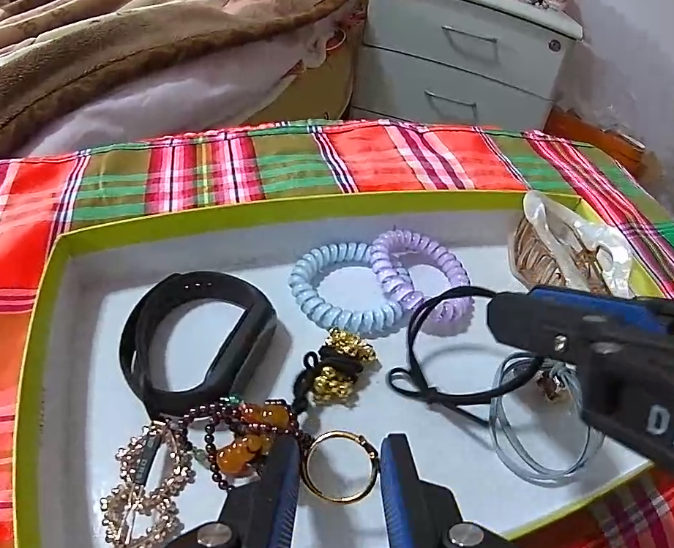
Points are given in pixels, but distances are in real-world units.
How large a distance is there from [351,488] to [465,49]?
0.810 m

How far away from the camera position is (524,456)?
0.492 feet

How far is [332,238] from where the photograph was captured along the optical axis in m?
0.210

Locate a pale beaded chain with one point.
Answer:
(142, 487)

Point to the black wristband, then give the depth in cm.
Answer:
(197, 342), 17.1 cm

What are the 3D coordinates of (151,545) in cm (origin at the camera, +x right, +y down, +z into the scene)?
(-5.8, 8.2, 11.3)

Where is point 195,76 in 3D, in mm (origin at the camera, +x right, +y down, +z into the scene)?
(-160, -231, 466)

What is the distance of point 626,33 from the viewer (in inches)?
36.10

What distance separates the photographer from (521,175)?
1.001 ft

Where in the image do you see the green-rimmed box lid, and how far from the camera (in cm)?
[39, 415], 12.0 cm

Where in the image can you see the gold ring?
[340,465]

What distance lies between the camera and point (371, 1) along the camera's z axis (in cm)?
73.0

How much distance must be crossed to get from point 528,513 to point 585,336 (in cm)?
7.4

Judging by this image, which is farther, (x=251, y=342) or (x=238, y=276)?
(x=238, y=276)

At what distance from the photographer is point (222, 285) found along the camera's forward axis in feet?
0.596

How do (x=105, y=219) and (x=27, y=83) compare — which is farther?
(x=27, y=83)

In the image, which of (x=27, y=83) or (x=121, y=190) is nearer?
(x=121, y=190)

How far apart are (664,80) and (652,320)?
1290 millimetres

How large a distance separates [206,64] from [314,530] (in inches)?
19.81

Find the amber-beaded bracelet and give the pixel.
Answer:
(244, 437)

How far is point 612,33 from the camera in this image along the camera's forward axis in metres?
0.935

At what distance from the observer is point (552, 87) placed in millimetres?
727
